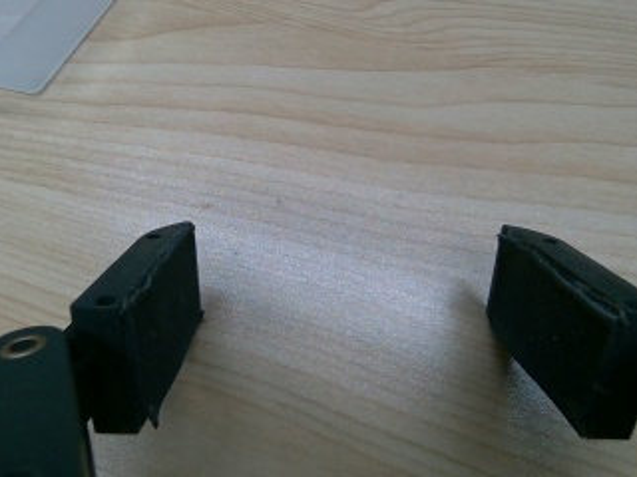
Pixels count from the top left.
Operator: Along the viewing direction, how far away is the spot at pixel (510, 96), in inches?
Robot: 5.6 in
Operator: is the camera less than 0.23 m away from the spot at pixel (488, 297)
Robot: yes
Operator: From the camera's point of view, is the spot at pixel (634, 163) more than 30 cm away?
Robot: no
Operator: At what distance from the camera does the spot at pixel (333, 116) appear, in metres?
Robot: 0.135 m
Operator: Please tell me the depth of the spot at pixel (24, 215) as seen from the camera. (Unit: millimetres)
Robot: 116 mm
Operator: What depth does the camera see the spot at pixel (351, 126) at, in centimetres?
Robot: 13.3 cm
